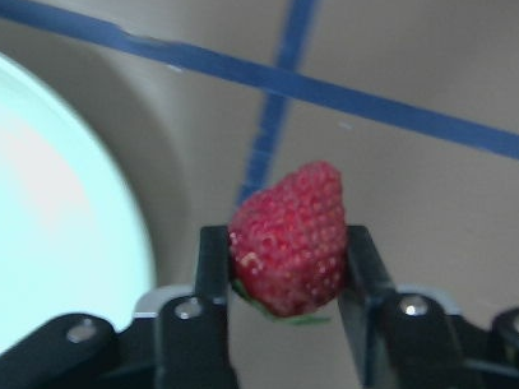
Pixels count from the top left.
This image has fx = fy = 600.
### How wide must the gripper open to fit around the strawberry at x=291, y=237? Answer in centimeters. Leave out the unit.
2.7

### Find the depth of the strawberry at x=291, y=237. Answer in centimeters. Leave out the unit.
13.3

